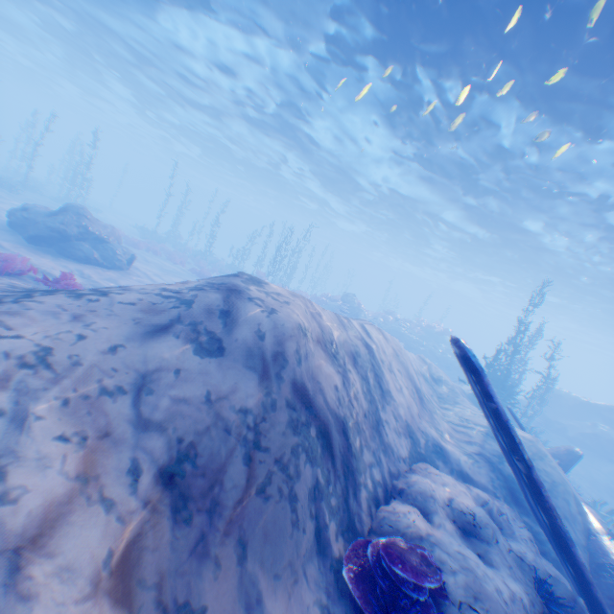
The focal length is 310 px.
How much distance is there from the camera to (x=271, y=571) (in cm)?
330

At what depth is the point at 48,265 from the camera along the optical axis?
37.8ft

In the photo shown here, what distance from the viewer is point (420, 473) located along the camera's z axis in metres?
6.42

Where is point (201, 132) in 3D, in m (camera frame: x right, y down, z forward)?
(-11.39, -18.88, 33.28)

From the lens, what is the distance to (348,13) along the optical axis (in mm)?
10828

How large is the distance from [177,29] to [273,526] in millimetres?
22536

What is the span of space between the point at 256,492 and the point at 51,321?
3.09 meters

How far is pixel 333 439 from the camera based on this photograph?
186 inches

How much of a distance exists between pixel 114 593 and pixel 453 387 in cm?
1321

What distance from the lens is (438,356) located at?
27.6 meters

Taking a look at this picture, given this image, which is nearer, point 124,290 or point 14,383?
point 14,383

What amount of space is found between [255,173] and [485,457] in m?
40.4

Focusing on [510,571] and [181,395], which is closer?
[181,395]

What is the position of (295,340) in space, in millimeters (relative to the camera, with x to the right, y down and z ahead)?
(-189, 521, 4836)

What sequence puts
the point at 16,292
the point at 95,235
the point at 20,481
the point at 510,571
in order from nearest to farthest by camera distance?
the point at 20,481 → the point at 16,292 → the point at 510,571 → the point at 95,235

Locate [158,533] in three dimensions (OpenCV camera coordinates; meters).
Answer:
(-1.32, 2.02, 2.74)

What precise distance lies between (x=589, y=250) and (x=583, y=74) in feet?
49.8

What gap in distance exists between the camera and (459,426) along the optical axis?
9.67 m

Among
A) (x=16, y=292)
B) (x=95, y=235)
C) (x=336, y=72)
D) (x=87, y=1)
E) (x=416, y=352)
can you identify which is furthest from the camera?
(x=416, y=352)

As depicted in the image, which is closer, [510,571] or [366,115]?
[510,571]

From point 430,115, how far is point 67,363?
54.3 feet

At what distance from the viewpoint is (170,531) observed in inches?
110

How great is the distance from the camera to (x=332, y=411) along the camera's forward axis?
499 centimetres
